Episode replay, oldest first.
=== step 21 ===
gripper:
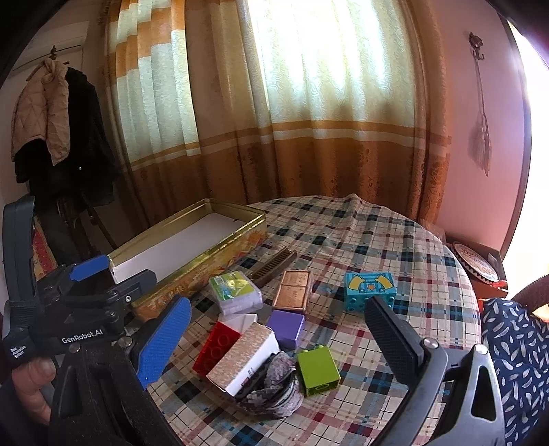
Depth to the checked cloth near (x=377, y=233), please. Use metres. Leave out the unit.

0.368

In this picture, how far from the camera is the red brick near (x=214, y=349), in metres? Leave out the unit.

0.187

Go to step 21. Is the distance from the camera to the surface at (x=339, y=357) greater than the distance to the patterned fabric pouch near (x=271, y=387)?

yes

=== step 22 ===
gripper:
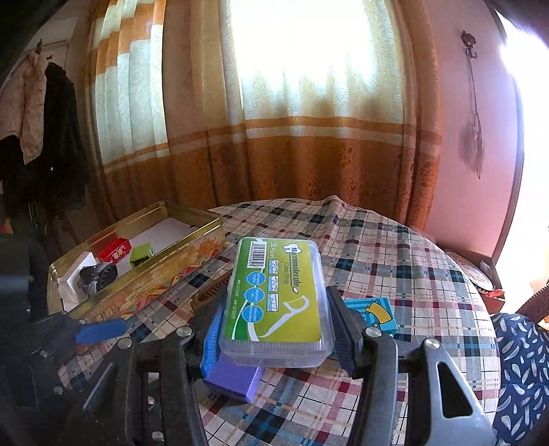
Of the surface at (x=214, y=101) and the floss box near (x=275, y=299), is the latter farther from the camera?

no

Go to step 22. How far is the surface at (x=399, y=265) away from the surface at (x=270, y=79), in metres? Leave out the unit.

0.662

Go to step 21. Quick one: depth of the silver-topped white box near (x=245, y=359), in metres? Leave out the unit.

0.167

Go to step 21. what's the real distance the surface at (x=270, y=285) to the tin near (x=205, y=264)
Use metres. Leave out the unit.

0.099

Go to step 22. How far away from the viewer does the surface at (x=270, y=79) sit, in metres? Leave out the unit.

0.557

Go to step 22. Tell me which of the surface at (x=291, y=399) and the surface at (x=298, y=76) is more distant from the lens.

surface at (x=298, y=76)

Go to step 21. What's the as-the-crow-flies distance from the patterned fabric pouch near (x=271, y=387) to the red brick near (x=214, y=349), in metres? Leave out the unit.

0.073

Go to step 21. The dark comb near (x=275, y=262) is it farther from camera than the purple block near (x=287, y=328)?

yes

